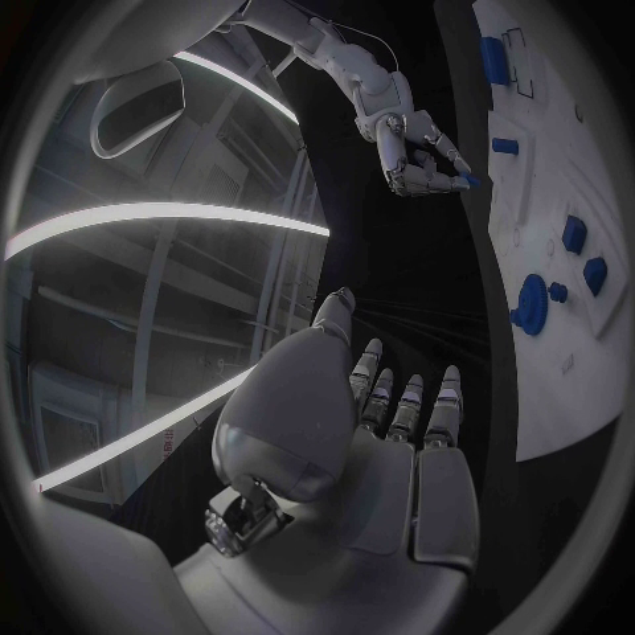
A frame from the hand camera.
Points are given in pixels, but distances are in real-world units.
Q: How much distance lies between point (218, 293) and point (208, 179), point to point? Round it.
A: 1.4 meters
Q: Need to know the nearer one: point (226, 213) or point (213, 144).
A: point (226, 213)
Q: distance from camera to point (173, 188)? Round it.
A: 1.7 meters
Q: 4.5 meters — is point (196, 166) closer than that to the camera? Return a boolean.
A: true
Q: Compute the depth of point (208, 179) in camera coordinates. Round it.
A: 2.0 meters
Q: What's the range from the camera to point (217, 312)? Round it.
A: 2.1 meters
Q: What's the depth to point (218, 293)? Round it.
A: 2.0 meters
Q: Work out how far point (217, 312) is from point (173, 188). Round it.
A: 1.5 meters
